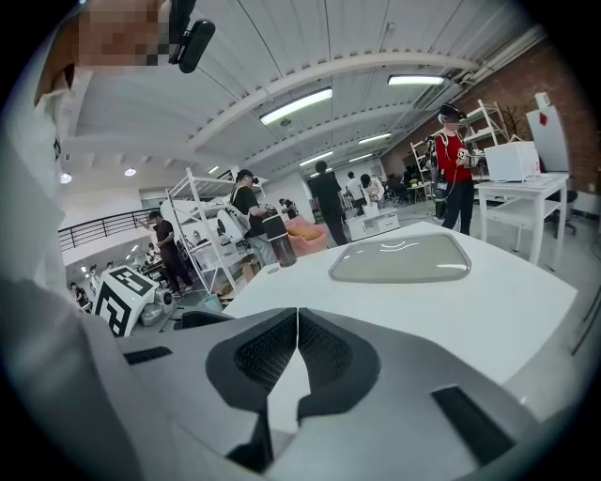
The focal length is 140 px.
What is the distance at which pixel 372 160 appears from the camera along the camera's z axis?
15.850 feet

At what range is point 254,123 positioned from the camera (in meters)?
2.341

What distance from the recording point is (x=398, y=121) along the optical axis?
3212 millimetres

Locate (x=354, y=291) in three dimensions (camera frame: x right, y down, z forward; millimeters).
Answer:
(128, 126, 313)

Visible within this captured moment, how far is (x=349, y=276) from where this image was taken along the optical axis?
0.372 m

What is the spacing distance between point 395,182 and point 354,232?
10.942 feet

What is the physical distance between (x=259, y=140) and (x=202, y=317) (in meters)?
3.939

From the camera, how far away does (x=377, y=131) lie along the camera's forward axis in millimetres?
4148

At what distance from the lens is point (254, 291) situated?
49.3 centimetres

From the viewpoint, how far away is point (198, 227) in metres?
5.373

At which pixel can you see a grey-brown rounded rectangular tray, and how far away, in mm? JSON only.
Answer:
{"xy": [401, 257], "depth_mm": 350}

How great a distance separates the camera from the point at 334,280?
39.0cm

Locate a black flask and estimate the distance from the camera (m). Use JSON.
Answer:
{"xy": [272, 240], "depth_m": 0.598}

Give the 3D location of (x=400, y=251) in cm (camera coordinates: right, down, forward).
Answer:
(30.7, 4.0, 38.4)

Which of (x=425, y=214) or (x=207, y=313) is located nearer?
(x=207, y=313)

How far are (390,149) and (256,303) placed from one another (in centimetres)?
678.8

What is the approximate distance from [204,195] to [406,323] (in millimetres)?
3073

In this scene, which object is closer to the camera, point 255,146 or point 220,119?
point 220,119
